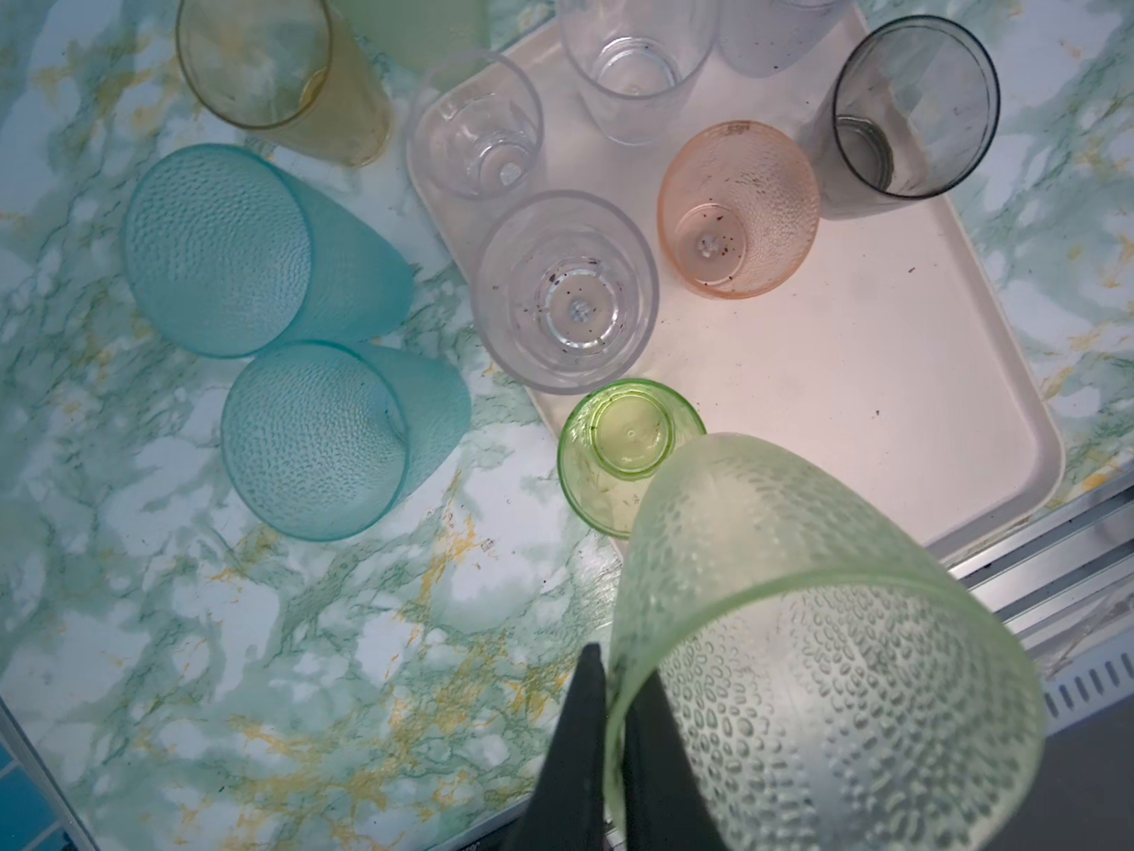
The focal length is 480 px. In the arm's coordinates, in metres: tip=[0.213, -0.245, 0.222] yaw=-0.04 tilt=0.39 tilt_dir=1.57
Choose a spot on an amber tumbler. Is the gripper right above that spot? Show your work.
Amber tumbler: pixel (755, 225)
Going straight down, the gripper lands at: (612, 455)
Offset right in the picture ≈ 0.084 m
Offset up in the picture ≈ 0.129 m
Picture right, in the arm's axes = (cos(yaw), sin(yaw)) = (cos(-0.04), sin(-0.04)) = (0.999, -0.040)
Picture up, in the arm's axes = (-sin(yaw), cos(yaw)) = (0.040, 0.999)
Move = offset right × picture right + offset up × picture up = 0.084 × (0.999, -0.040) + 0.129 × (0.040, 0.999) = (0.089, 0.126) m
Target = tip + move = (0.213, -0.245) + (0.089, 0.126) = (0.302, -0.119) m
Length of the move = √(0.089² + 0.126²) = 0.154 m
Lined up (within 0.02 m)? 0.154 ≥ 0.02, so no
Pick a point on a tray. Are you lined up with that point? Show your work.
Tray: pixel (869, 367)
Going straight down, the gripper lands at: (612, 455)
Offset right in the picture ≈ 0.160 m
Offset up in the picture ≈ 0.051 m
Picture right, in the arm's axes = (cos(yaw), sin(yaw)) = (cos(-0.04), sin(-0.04)) = (0.999, -0.040)
Picture up, in the arm's axes = (-sin(yaw), cos(yaw)) = (0.040, 0.999)
Move = offset right × picture right + offset up × picture up = 0.160 × (0.999, -0.040) + 0.051 × (0.040, 0.999) = (0.162, 0.045) m
Target = tip + move = (0.213, -0.245) + (0.162, 0.045) = (0.375, -0.200) m
Length of the move = √(0.162² + 0.045²) = 0.168 m
Lined up (within 0.02 m)? 0.168 ≥ 0.02, so no
